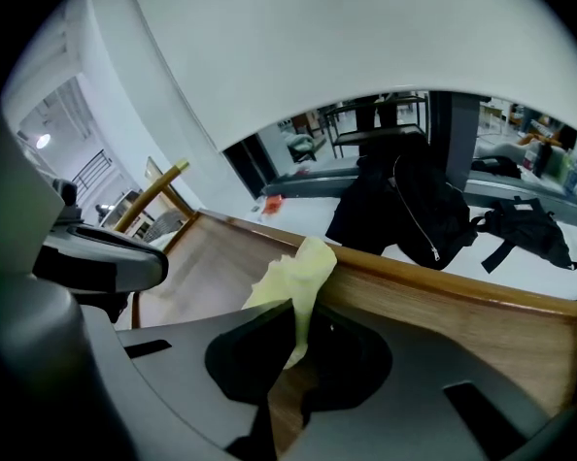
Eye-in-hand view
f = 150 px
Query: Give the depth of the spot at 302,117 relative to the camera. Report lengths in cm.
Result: 271.7 cm.
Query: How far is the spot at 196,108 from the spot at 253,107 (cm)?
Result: 33.3 cm.
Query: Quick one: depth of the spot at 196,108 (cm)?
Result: 47.7 cm.
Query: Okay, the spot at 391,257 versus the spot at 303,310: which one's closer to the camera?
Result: The spot at 303,310.
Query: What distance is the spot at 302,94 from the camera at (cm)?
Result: 29.2 cm.
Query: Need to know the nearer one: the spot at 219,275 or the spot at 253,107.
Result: The spot at 219,275.
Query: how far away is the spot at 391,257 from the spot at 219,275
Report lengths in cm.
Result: 39.4 cm.
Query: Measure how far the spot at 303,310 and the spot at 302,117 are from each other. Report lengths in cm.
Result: 362.9 cm.
